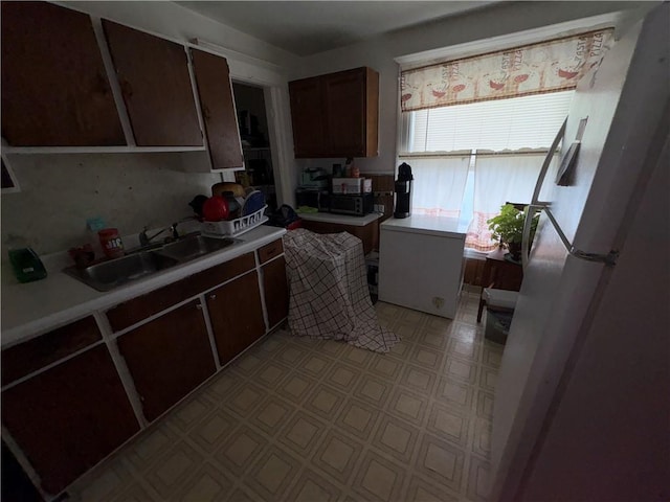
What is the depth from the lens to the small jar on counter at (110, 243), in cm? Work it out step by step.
Opposite edges: (106, 228), (116, 257)
True span across the view ≈ 17.8 cm
Span in pixels = √((116 − 106)² + (257 − 228)²) = 31 px
Focal length ≈ 260 px
Depth = focal length × true span ÷ span in pixels = 260 × 17.8 ÷ 31 = 149.3 cm
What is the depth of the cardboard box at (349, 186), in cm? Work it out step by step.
Opposite edges: (331, 186), (372, 186)
True span across the view ≈ 39.2 cm
Span in pixels = 372 − 331 = 41 px
Depth = focal length × true span ÷ span in pixels = 260 × 39.2 ÷ 41 = 248.6 cm
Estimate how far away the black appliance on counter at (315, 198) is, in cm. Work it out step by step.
Opposite edges: (295, 198), (331, 200)
True span across the view ≈ 38.4 cm
Span in pixels = √((331 − 295)² + (200 − 198)²) = 36 px
Depth = focal length × true span ÷ span in pixels = 260 × 38.4 ÷ 36 = 277.3 cm
